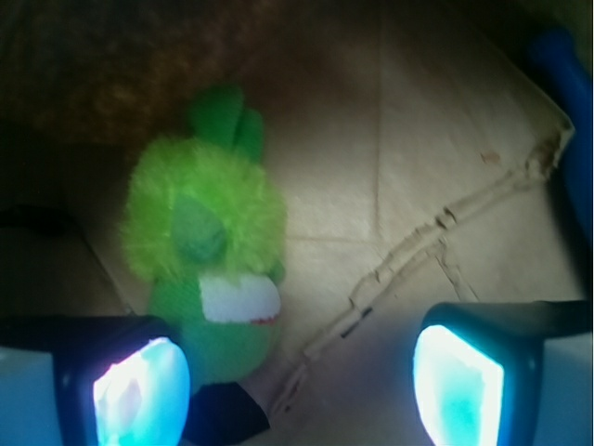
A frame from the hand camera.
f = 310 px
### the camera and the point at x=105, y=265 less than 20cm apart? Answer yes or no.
Yes.

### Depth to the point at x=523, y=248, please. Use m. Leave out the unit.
0.103

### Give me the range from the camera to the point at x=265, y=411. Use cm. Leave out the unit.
10.9

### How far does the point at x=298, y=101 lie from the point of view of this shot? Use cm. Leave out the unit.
11.4

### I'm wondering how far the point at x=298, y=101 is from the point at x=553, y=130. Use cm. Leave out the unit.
9.4

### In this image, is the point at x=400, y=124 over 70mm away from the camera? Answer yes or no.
Yes.

